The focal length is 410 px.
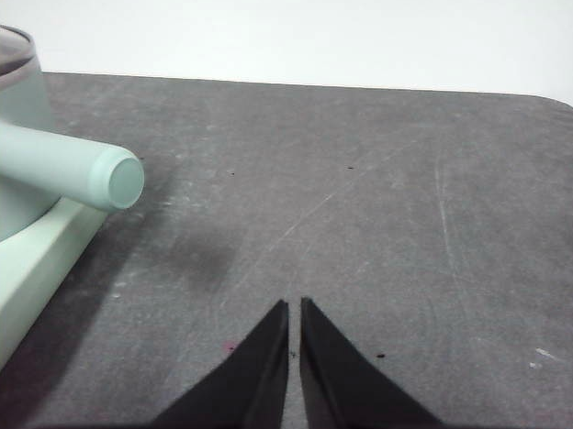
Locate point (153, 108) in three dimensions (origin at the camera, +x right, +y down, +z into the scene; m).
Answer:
(-0.180, -0.144, 0.568)

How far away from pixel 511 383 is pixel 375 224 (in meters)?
0.16

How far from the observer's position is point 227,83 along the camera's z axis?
670 millimetres

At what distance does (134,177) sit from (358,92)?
53.3cm

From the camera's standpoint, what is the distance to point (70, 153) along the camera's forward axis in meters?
0.20

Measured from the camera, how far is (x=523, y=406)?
0.736 feet

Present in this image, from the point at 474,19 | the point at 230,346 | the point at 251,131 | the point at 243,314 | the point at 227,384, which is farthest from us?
the point at 474,19

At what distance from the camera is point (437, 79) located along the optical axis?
2.185ft

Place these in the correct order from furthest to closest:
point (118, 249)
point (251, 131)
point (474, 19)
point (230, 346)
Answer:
1. point (474, 19)
2. point (251, 131)
3. point (118, 249)
4. point (230, 346)

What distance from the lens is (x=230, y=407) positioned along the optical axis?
0.07 metres

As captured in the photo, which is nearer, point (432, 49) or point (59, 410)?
point (59, 410)

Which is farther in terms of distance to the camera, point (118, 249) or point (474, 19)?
point (474, 19)

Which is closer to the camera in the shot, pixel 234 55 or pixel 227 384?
pixel 227 384

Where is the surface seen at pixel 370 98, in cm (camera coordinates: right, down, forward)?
(13.1, -18.1, 64.3)

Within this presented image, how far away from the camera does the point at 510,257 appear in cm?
33.0

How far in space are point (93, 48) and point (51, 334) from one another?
558mm

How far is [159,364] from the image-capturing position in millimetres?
238

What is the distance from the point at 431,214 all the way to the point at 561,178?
0.600 feet

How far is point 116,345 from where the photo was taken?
24.8cm

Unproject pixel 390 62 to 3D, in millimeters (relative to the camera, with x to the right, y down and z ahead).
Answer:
(165, -241, 656)

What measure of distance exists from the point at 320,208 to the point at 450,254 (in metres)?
0.12

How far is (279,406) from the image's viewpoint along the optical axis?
0.10 m

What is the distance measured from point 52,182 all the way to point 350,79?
55.7 cm
